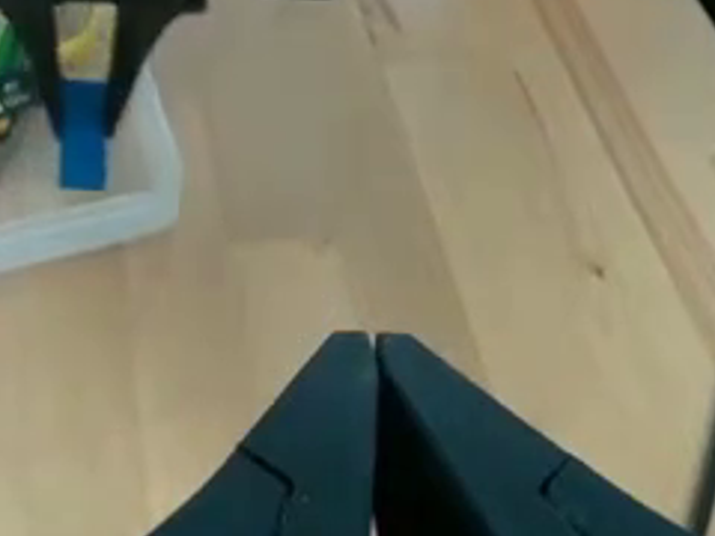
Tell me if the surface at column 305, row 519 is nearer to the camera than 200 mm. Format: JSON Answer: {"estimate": true}
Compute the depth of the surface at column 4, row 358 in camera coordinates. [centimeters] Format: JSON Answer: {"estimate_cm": 39.3}
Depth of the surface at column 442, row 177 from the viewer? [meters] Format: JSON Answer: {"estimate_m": 0.464}
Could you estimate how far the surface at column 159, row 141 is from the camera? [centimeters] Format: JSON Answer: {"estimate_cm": 44.2}
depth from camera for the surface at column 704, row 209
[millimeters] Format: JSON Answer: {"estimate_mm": 463}
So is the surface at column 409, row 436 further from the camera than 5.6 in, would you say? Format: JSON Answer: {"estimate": false}
